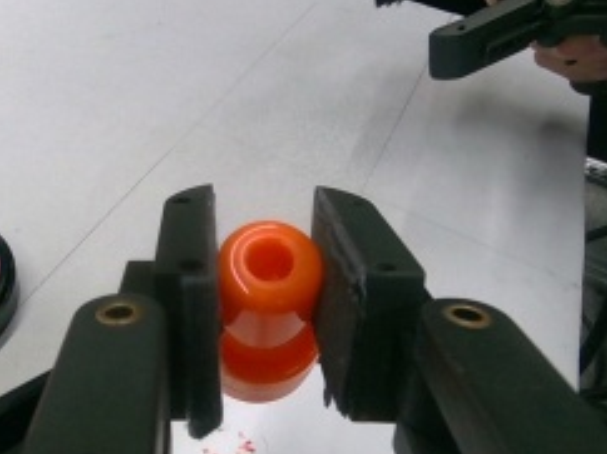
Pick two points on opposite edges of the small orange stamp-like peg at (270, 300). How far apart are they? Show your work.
Physical size ≈ 3.7 cm
Opposite edges: (270, 221), (270, 400)
Size in the image = 400 - 221 = 179 px
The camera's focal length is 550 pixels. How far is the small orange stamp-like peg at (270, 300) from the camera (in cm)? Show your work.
Depth = focal length × physical size / size in the image = 550 × 3.7 / 179 = 11.4 cm
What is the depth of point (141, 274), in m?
0.092
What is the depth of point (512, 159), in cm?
30.5
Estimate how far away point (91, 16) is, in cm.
34.1
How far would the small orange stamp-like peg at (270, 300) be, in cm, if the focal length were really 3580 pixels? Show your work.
Depth = focal length × physical size / size in the image = 3580 × 3.7 / 179 = 74.0 cm
